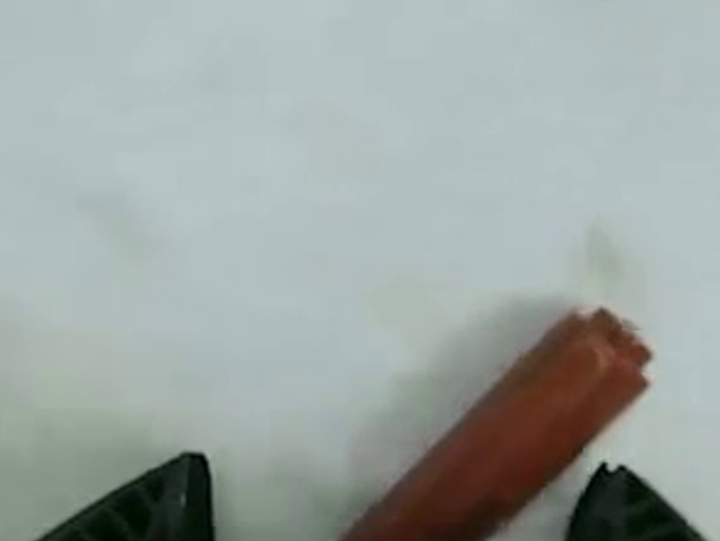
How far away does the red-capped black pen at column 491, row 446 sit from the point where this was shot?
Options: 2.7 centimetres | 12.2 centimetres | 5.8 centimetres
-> 12.2 centimetres
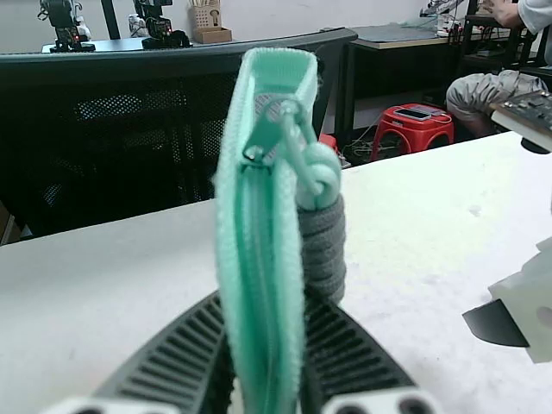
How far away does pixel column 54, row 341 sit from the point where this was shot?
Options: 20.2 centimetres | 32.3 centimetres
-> 32.3 centimetres
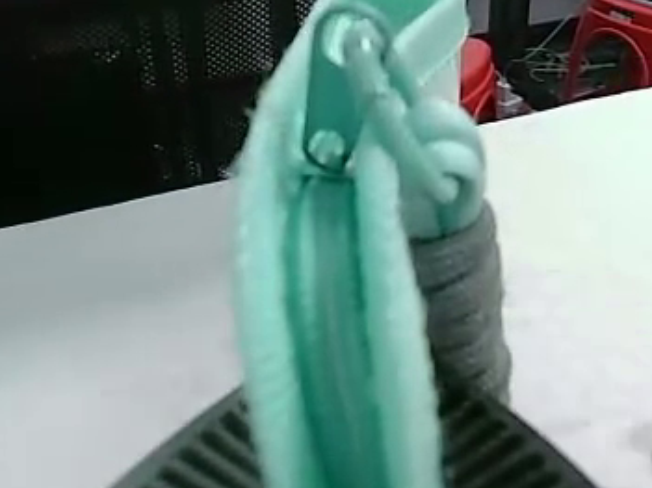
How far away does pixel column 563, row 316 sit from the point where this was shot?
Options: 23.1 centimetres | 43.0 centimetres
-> 43.0 centimetres
